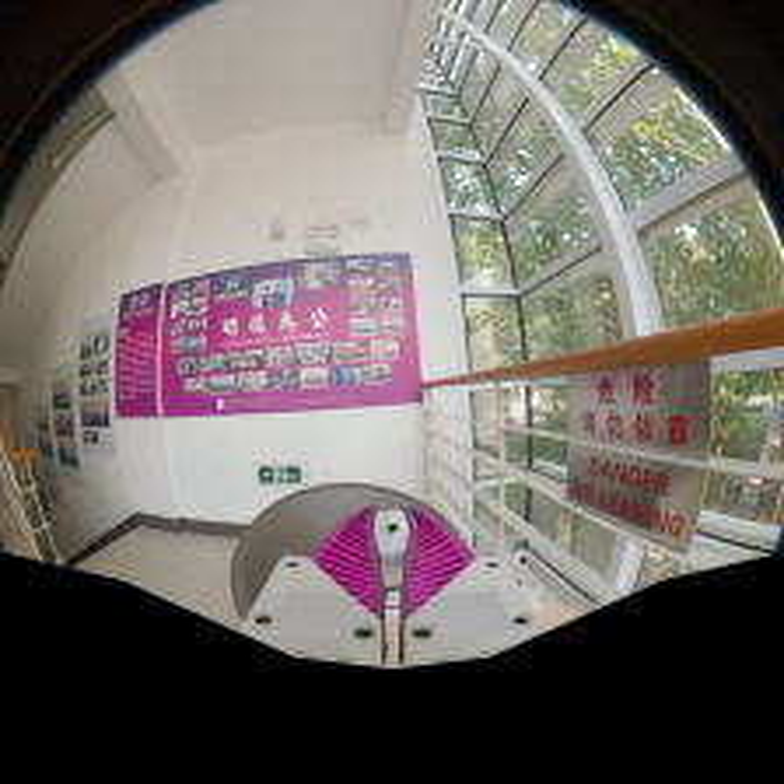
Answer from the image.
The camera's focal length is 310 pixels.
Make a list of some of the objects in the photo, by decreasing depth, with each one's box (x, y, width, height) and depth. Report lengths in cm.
- glass window: [466, 298, 59, 73], 250.6 cm
- glass window: [430, 122, 50, 36], 246.8 cm
- glass window: [452, 217, 62, 70], 246.1 cm
- glass window: [441, 161, 56, 53], 245.6 cm
- purple wall poster: [161, 256, 259, 160], 221.7 cm
- green exit sign: [259, 466, 42, 17], 218.8 cm
- glass window: [522, 256, 101, 104], 182.0 cm
- glass window: [532, 490, 84, 88], 180.2 cm
- glass window: [508, 164, 87, 120], 169.6 cm

